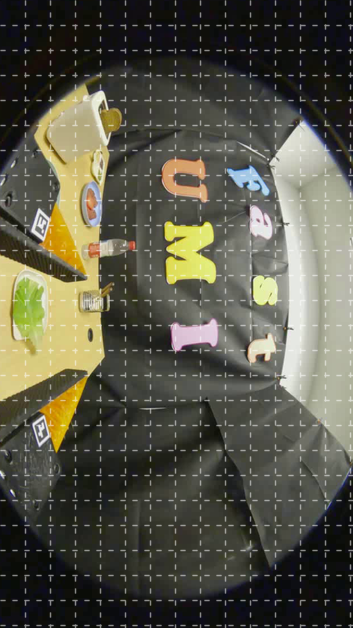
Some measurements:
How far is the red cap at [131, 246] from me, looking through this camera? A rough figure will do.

0.61 metres

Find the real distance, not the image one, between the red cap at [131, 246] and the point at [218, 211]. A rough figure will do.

0.71 metres

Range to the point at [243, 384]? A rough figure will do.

1.06 metres

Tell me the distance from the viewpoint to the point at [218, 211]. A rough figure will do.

0.95 metres

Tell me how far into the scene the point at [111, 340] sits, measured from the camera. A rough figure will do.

0.97 metres

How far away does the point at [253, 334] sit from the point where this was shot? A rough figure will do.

1.08 metres

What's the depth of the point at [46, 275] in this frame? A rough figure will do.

0.33 metres

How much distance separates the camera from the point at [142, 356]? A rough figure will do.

0.98 metres

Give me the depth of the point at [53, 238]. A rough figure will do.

0.08 metres

